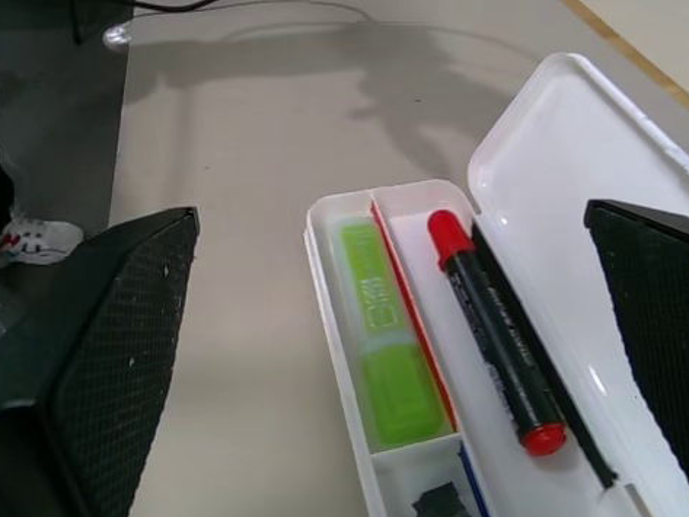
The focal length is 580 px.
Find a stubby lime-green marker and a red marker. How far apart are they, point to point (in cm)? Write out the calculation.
Stubby lime-green marker: at (407, 405), depth: about 23.5 cm
Red marker: at (539, 425), depth: about 21.9 cm
Difference across the image: about 4.9 cm
Depth difference = 23.5 - 21.9 = 1.6 cm
Total distance = sqrt(difference across the image^2 + depth difference^2) = sqrt(4.9^2 + 1.6^2) = 5.2 cm
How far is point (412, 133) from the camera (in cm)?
37.6
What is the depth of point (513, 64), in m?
0.438
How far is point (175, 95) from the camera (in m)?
0.410
